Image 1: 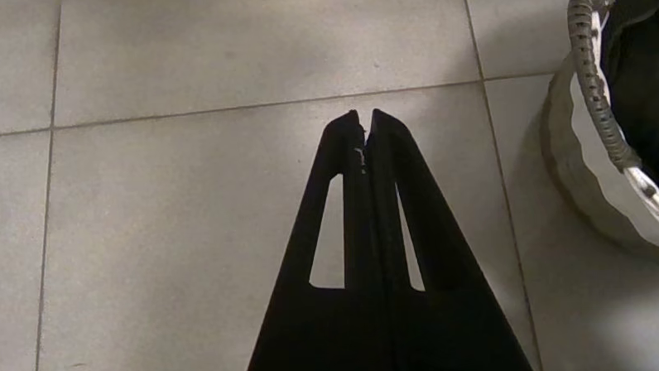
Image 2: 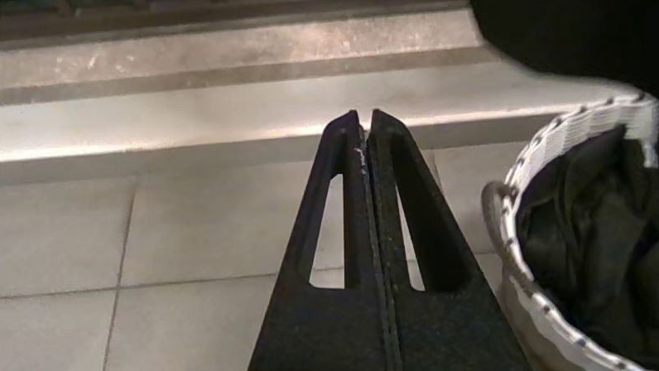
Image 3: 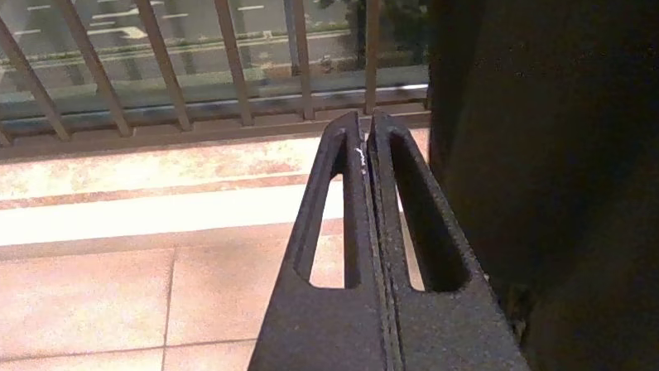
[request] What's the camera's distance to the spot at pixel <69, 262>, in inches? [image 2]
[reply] 39.3 inches
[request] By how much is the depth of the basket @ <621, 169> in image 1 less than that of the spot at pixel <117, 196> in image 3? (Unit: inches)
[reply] 29.5 inches
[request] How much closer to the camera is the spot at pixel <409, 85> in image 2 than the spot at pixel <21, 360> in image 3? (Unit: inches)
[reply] 9.3 inches
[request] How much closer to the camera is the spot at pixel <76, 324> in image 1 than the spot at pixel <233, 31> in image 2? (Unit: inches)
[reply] 9.0 inches
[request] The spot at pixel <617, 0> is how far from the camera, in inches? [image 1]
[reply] 17.5 inches
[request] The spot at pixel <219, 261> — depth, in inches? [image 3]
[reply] 52.4 inches
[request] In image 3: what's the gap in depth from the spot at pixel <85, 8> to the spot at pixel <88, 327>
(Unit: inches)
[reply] 13.0 inches
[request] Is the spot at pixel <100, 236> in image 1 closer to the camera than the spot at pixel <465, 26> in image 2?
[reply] yes
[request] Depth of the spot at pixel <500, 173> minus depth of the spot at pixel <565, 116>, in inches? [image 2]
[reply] 14.3 inches
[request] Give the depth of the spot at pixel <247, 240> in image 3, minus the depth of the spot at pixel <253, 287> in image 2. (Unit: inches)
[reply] 15.4 inches
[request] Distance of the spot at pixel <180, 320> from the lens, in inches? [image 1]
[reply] 27.1 inches
